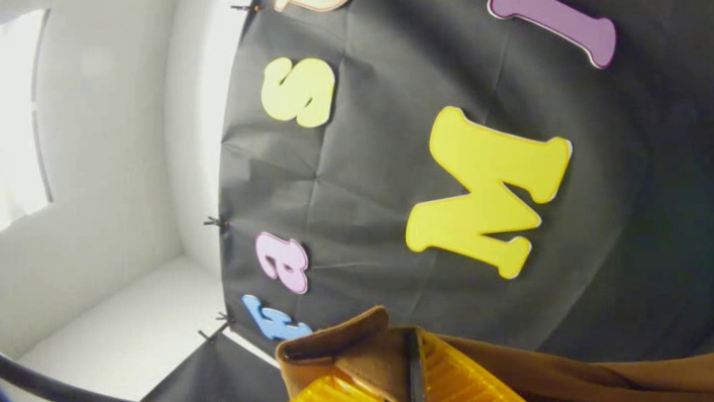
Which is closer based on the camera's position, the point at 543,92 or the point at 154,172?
the point at 543,92

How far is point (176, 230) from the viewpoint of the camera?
2.083m

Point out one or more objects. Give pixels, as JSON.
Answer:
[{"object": "rail", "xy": [75, 398]}]

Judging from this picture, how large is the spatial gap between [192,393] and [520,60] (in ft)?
4.809

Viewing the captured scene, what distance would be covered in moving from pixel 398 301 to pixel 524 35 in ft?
2.399

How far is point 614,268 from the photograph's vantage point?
1.560 ft

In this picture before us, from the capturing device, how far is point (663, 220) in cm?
40.3

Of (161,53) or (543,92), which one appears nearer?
(543,92)

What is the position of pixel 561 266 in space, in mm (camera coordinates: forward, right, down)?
(535, 408, 153)

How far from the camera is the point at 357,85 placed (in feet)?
2.247

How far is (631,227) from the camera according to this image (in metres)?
0.444

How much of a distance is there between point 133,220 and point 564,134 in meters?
2.269

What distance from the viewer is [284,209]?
87.8 centimetres

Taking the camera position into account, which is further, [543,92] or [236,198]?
[236,198]

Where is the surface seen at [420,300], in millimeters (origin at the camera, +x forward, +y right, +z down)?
(711, 146, 268)

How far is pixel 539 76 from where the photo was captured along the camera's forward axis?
0.479 metres

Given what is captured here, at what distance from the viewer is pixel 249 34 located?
837 mm

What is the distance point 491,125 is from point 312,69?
46.5cm
